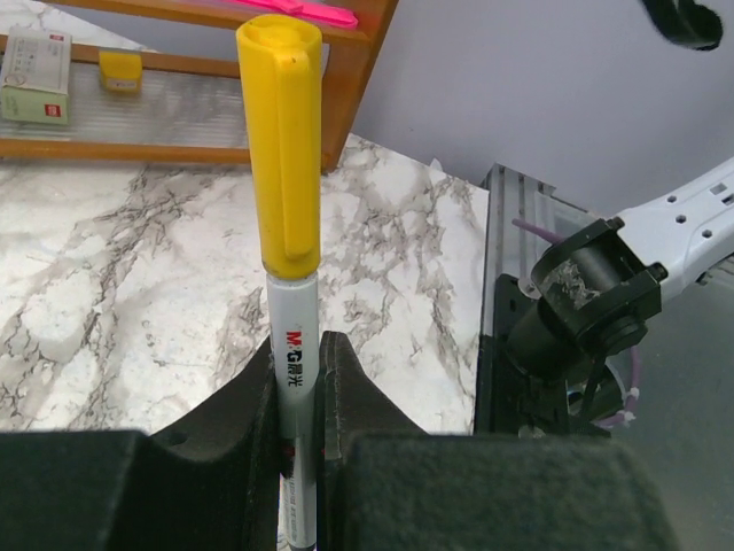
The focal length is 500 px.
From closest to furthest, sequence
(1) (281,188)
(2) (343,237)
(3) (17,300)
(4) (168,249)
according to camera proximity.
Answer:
(1) (281,188) < (3) (17,300) < (4) (168,249) < (2) (343,237)

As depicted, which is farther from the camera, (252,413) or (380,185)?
(380,185)

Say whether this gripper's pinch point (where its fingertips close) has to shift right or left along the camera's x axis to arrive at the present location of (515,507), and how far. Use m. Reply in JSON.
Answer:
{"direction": "right", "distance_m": 0.028}

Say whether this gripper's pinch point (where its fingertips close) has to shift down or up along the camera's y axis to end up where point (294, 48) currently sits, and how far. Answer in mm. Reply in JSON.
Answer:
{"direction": "up", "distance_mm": 51}

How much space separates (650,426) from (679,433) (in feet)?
0.109

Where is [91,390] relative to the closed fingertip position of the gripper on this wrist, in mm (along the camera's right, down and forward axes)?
(-168, 58, 173)

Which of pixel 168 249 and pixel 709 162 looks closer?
pixel 168 249

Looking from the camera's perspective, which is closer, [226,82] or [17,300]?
[17,300]

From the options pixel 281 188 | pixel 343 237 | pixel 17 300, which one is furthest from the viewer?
pixel 343 237

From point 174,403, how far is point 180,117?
0.334 meters

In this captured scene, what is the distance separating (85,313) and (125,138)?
20.6 centimetres

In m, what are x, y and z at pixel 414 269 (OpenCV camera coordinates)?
(0.047, -0.006, 0.514)

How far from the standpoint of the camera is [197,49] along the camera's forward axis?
1.971ft

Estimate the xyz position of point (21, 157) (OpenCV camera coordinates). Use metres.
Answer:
(-0.314, -0.107, 0.426)

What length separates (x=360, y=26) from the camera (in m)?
0.459

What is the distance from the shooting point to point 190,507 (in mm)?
41

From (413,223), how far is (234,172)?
0.202m

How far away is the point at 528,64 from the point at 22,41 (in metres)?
0.541

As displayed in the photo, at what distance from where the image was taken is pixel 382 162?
0.621m

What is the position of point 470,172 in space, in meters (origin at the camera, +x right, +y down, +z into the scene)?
(0.144, -0.144, 0.711)

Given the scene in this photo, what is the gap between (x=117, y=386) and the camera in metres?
0.329

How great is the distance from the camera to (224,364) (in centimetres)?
36.9

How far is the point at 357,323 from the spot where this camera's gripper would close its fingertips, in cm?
29.4

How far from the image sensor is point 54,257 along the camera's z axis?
1.227ft

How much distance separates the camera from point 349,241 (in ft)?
1.658

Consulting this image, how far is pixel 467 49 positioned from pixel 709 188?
1.109ft

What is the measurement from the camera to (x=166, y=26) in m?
0.585
